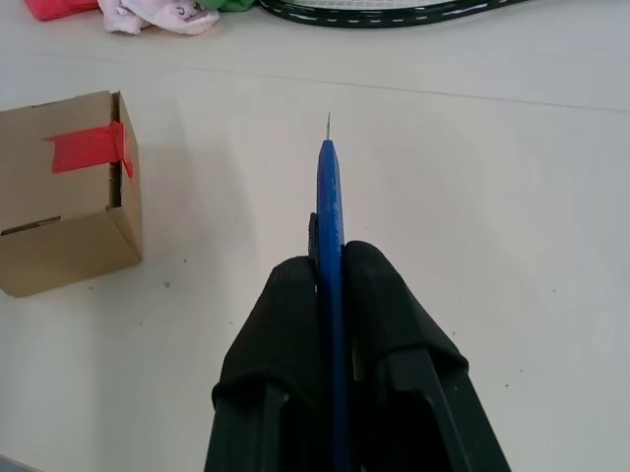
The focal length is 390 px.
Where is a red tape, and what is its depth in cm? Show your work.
Position in the image: (94, 147)
Edges: (52, 163), (127, 149)
Size in pixels = √((127 - 52)² + (163 - 149)²) = 76 px
Actual size ≈ 5.2 cm
Depth = focal length · actual size / size in pixels = 390 · 5.2 / 76 = 26.7 cm
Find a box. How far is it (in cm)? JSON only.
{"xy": [71, 218], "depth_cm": 23.7}
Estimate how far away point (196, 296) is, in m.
0.262
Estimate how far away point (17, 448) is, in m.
0.213
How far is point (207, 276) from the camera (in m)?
0.271
